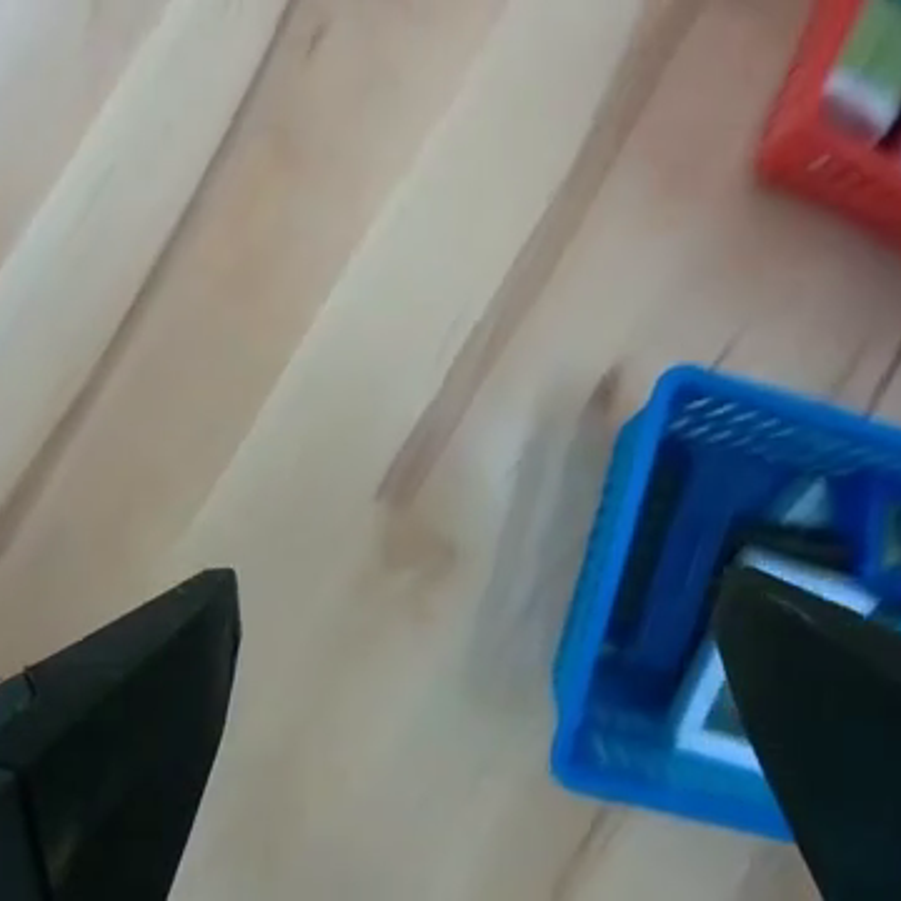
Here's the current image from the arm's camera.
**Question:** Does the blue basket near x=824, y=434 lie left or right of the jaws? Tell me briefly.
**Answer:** Right for the blue basket near x=824, y=434.

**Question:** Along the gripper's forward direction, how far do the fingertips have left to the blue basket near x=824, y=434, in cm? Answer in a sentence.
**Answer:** I'd say 11.5 cm.

